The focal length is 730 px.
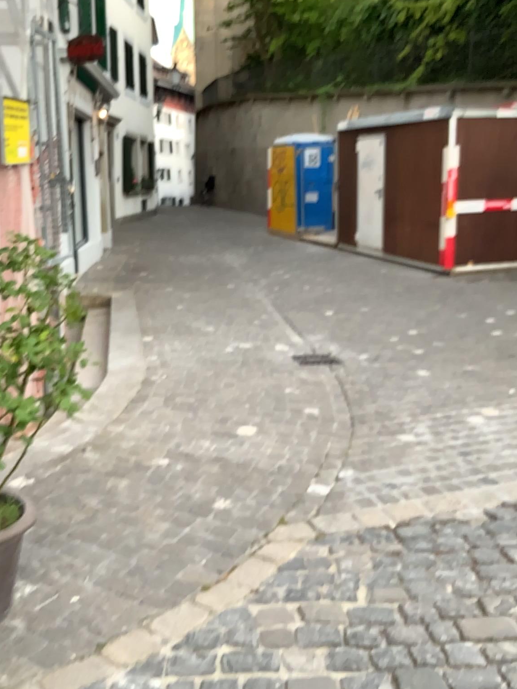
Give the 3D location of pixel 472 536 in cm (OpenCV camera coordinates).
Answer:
(94, 84, 321)

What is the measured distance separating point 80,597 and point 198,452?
1.50 meters

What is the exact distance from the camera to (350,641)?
8.16ft

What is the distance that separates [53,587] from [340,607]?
1.06m

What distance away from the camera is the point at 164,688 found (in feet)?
7.31

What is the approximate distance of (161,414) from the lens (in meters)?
4.70

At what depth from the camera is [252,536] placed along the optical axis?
321 centimetres

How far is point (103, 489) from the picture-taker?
3621mm

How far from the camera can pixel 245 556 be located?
3048 millimetres

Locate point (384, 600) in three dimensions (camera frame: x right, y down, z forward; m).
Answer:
(0.47, 0.95, 2.73)

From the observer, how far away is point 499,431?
4.48 metres

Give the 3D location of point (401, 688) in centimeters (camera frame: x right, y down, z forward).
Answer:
(44, 105, 226)

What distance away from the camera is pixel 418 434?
14.6ft

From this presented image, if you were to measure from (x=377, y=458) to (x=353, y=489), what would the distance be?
438 mm

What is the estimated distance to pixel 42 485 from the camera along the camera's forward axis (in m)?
3.67
